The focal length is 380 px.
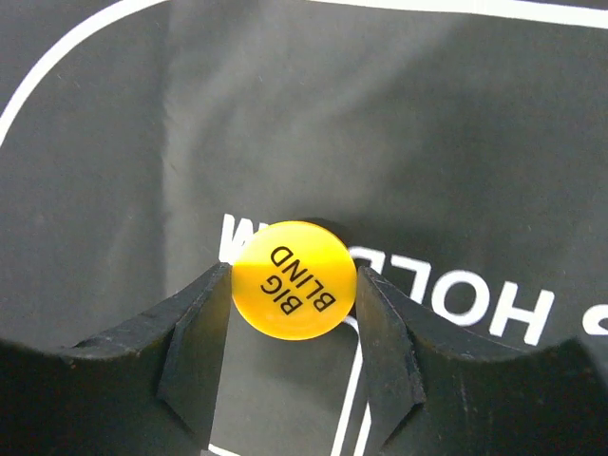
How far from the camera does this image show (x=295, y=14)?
145 mm

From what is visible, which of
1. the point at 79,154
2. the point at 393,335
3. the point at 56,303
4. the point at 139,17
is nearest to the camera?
the point at 393,335

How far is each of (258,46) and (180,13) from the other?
0.039 metres

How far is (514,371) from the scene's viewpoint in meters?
0.045

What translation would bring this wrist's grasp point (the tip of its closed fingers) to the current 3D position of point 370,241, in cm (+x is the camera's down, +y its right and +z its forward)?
(-1.3, 3.1, 0.4)

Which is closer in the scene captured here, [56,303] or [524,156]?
[524,156]

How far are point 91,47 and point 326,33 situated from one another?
110mm

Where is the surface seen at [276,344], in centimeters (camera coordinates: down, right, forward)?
(5.4, -1.2, 17.2)

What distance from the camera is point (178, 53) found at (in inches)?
6.31

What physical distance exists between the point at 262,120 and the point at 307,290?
2.84 inches

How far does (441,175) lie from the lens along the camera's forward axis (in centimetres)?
14.2

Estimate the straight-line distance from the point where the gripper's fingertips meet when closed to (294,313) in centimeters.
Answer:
1.6

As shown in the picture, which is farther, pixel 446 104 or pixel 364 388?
pixel 364 388

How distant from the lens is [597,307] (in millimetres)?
136

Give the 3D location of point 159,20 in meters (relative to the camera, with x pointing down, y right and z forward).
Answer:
(-0.089, -0.062, 0.160)

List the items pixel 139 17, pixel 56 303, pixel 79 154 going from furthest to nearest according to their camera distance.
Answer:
pixel 56 303 > pixel 79 154 > pixel 139 17

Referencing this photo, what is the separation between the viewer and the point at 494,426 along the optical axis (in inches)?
2.05

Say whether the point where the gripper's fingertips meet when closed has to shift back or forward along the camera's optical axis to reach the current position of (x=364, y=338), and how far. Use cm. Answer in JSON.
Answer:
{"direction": "back", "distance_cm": 1.9}

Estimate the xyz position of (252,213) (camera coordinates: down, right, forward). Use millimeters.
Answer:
(-6, -22, 164)

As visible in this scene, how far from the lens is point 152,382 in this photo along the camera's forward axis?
68 millimetres

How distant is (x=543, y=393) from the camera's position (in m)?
0.042

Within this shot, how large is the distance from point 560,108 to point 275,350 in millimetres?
149

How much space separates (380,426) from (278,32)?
14.4cm

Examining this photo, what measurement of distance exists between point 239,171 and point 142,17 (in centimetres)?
7.9

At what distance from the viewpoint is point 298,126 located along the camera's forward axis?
15.2cm

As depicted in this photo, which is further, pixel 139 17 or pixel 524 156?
pixel 139 17

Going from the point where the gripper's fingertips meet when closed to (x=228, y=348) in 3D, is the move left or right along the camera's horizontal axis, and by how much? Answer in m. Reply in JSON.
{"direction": "left", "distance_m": 0.032}
